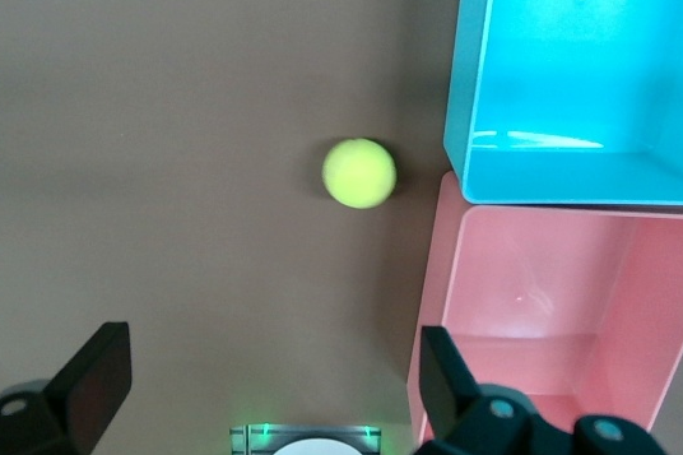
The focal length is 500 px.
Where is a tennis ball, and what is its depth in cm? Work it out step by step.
Position in the image: (358, 173)
Edge pixels: (364, 138), (364, 208)
Size in pixels = 208 − 138 = 70 px
Physical size ≈ 6.7 cm
Depth = focal length × physical size ÷ size in pixels = 500 × 6.7 ÷ 70 = 47.9 cm
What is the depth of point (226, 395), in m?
0.609
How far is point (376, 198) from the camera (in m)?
0.470
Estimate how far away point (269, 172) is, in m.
0.503
